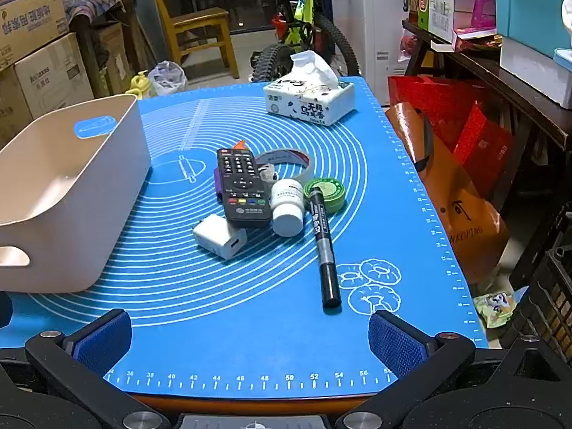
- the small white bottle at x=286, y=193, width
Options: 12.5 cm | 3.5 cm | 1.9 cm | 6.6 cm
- 3.5 cm
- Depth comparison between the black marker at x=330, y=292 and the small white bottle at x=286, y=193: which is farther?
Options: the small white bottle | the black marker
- the small white bottle
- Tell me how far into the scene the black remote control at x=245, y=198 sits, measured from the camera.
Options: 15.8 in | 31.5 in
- 15.8 in
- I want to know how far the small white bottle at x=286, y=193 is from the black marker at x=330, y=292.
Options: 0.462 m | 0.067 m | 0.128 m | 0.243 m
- 0.128 m
